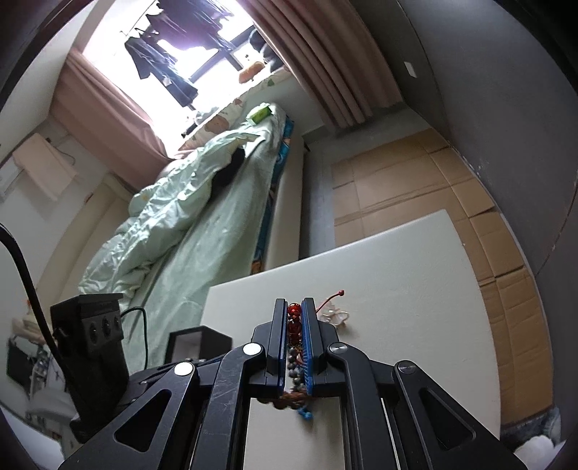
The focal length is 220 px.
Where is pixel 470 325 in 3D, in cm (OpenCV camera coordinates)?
(16.3, 7.0, 14.5)

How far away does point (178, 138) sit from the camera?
1952mm

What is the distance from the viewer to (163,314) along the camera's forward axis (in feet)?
1.601

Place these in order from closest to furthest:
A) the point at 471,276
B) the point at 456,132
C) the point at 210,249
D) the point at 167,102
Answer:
the point at 471,276 < the point at 210,249 < the point at 456,132 < the point at 167,102

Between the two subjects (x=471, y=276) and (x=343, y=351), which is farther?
(x=471, y=276)

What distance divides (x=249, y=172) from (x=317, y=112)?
0.911m

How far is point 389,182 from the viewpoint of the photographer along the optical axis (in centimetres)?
91.4

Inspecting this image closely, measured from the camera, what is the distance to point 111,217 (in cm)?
175.9

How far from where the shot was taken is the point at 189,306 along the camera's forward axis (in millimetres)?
436

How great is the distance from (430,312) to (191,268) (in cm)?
52.8

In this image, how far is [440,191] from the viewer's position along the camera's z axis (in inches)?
28.46

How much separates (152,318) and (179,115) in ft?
8.108

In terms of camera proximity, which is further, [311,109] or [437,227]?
[311,109]

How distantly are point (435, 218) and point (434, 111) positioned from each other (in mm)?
995

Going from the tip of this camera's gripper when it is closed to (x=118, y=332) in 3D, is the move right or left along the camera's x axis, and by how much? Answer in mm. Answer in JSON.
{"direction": "left", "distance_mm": 166}

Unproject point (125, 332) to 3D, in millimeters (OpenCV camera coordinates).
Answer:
(-617, 309, 608)

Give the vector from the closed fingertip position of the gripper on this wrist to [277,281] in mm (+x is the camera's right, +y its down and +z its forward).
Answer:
(-24, 13, 202)

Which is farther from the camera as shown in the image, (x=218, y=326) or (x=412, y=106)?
(x=412, y=106)

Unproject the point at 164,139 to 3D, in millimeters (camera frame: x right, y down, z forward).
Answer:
(-1111, -944, 1532)

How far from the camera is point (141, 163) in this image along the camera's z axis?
1654mm

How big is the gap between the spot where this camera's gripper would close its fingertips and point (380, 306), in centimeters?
13.1

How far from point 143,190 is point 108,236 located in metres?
0.960

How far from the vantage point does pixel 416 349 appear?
169 mm

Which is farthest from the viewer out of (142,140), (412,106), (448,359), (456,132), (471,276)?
(142,140)

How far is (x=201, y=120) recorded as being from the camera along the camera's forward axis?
1704 millimetres

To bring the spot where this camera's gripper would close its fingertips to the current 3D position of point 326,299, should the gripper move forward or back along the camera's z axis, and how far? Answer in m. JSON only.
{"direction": "forward", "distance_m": 0.131}

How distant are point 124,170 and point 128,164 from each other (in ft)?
0.347
